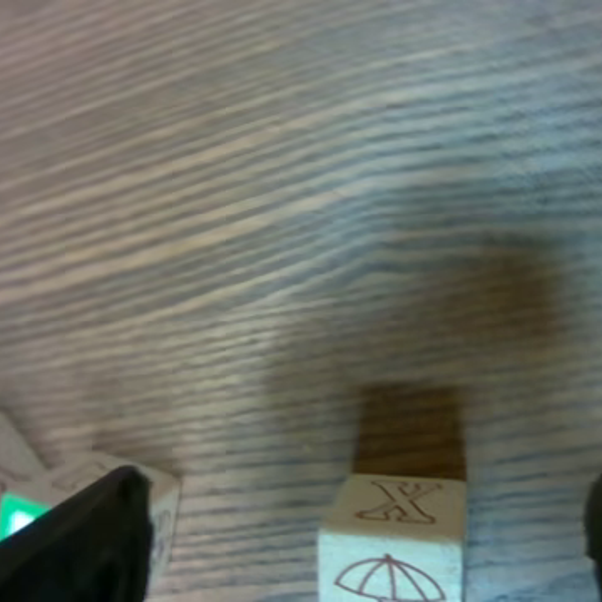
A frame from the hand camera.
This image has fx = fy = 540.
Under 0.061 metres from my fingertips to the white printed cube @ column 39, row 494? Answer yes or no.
No
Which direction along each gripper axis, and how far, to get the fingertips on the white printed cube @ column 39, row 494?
Left by 0.083 metres, down by 0.026 metres, forward by 0.026 metres
